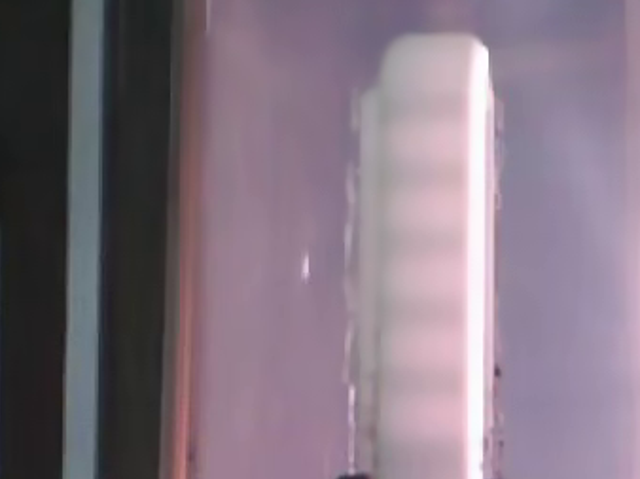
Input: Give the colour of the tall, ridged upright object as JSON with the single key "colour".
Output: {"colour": "white"}
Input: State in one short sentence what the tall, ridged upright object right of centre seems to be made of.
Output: It seems to be made of plastic.
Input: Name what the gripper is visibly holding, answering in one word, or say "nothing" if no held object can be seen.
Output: Nothing
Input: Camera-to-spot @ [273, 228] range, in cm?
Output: Looks like 29.2 cm.
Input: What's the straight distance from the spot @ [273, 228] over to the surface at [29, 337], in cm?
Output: The distance is about 9.2 cm.
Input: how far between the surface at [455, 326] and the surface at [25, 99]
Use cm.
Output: Close to 26.0 cm.
